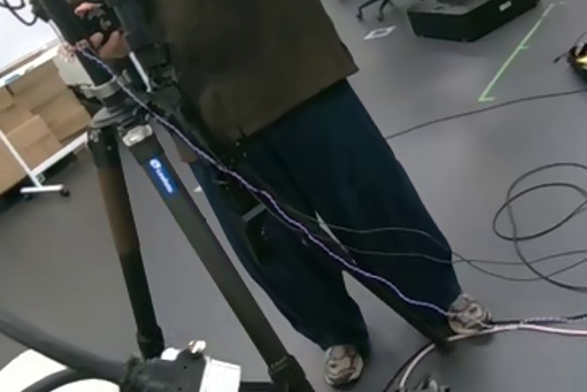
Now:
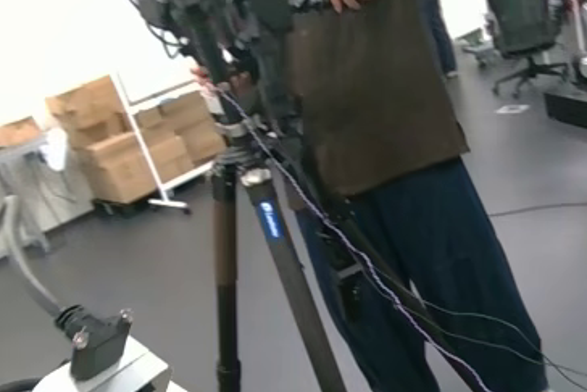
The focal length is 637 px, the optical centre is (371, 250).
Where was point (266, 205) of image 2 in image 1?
[155, 162]
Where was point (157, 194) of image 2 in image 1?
[27, 181]
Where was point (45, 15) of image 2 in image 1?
out of view
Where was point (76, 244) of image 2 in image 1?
out of view
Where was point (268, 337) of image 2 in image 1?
[181, 303]
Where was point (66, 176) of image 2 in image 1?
out of view
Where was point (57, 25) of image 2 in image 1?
out of view
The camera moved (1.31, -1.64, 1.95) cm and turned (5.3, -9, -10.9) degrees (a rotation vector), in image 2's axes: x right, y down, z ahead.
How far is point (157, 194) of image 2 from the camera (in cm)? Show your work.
In image 1: (27, 181)
Lens distortion: small
Corrected for the turn = (27, 181) rotated by (-5.3, 9, 10.9) degrees = (161, 193)
Disparity in x = 161 − 157 = 4 px, too small to triangulate
Estimated depth ≈ 512.5 cm
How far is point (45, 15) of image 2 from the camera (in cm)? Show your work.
In image 1: out of view, so can't triangulate
Estimated depth ≈ 479.4 cm
